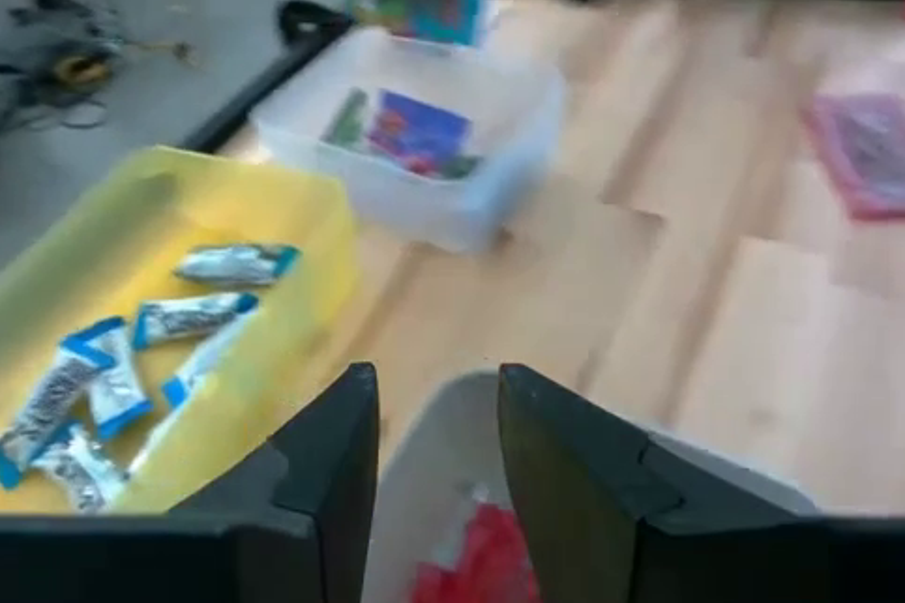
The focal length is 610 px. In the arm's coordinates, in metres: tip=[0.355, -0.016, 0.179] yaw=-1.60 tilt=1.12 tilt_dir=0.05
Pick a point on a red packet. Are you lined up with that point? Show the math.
Red packet: at (892, 175)
Going straight down, the gripper lands: below the picture
Error right in the picture: about 0.262 m
Error up in the picture: about 0.225 m
Picture right, in the arm's axes = (cos(yaw), sin(yaw)) = (cos(-1.60), sin(-1.60)) = (-0.029, -1.000)
Picture up, in the arm's axes = (-sin(yaw), cos(yaw)) = (1.000, -0.029)
Move = error right * picture right + error up * picture up = 0.262 * (-0.029, -1.000) + 0.225 * (1.000, -0.029) = (0.217, -0.269) m
Goal = tip + move = (0.355, -0.016) + (0.217, -0.269) = (0.572, -0.285) m
Distance to move = sqrt(0.217^2 + (-0.269)^2) = 0.346 m
Lined up (within 0.02 m)? 0.346 >= 0.02, so no
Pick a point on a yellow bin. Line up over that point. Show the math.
Yellow bin: at (180, 199)
Going straight down, the gripper lands: below the picture
Error right in the picture: about -0.192 m
Error up in the picture: about 0.296 m
Picture right, in the arm's axes = (cos(yaw), sin(yaw)) = (cos(-1.60), sin(-1.60)) = (-0.029, -1.000)
Picture up, in the arm's axes = (-sin(yaw), cos(yaw)) = (1.000, -0.029)
Move = error right * picture right + error up * picture up = -0.192 * (-0.029, -1.000) + 0.296 * (1.000, -0.029) = (0.302, 0.183) m
Goal = tip + move = (0.355, -0.016) + (0.302, 0.183) = (0.657, 0.167) m
Distance to move = sqrt(0.302^2 + 0.183^2) = 0.353 m
Already lined up (within 0.02 m)? 0.353 >= 0.02, so no
